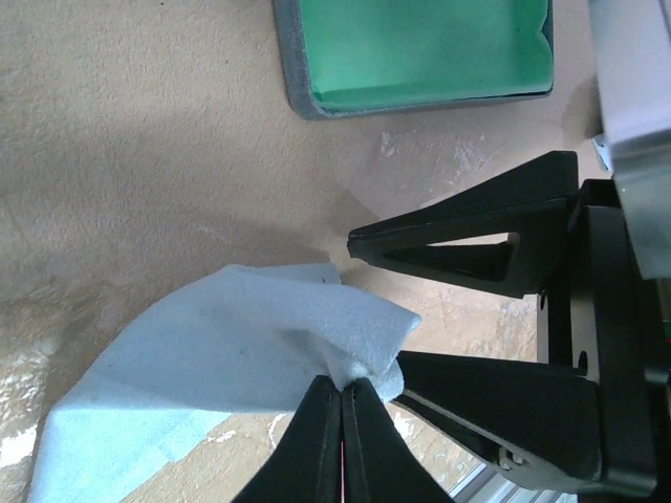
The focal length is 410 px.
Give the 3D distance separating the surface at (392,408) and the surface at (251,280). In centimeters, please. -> Approx. 12.0 cm.
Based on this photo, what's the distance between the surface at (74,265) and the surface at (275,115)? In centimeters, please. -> Approx. 8.1 cm.
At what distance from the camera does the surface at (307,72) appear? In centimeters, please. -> Approx. 13.6 cm.
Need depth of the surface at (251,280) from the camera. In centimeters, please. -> Approx. 12.4 cm.
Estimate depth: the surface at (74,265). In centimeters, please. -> Approx. 11.6 cm.
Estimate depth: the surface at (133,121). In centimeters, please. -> Approx. 12.0 cm.
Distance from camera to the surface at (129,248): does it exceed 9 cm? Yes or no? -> Yes.
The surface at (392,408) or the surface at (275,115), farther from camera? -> The surface at (392,408).
